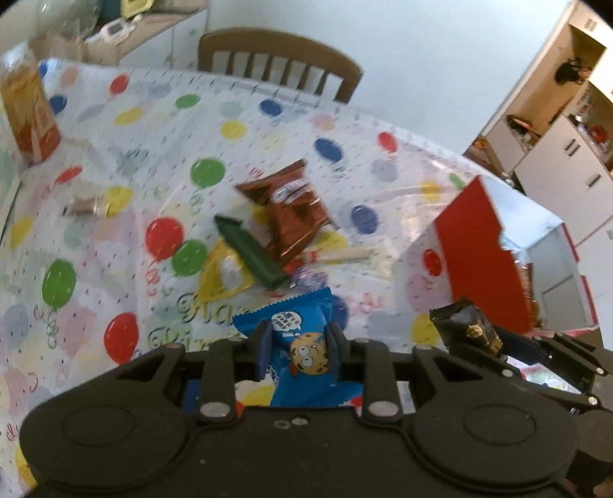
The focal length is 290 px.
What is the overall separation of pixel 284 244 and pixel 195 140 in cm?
20.0

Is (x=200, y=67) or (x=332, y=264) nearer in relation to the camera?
(x=332, y=264)

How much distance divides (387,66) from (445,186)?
29.96 inches

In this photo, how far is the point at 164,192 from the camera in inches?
11.06

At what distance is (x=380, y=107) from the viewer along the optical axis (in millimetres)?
1036

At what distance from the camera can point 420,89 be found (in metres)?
0.931

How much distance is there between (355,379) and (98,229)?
27.9 centimetres

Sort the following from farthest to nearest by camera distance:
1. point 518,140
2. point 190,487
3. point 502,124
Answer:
point 502,124
point 518,140
point 190,487

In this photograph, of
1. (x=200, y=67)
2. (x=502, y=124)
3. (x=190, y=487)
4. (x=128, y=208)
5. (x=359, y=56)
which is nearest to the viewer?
(x=190, y=487)

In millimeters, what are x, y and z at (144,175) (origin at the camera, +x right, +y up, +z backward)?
(-183, 100, -286)

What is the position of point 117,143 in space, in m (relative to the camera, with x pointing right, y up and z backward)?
(-0.246, 0.158, -0.299)

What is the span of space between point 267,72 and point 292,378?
0.793 meters

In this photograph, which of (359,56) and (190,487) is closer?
(190,487)

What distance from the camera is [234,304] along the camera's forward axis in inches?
9.78

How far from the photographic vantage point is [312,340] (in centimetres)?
13.8

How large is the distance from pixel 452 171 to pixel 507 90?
0.882 m

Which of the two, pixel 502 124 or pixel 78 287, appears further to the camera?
pixel 502 124

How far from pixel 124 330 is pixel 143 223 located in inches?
4.32

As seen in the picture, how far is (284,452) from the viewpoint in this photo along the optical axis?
4.8 centimetres

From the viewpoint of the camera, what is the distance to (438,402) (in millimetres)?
58

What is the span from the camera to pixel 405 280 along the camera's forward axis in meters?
0.312

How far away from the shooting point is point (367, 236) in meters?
0.329

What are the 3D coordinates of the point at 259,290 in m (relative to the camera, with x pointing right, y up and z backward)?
(-0.038, -0.026, -0.261)
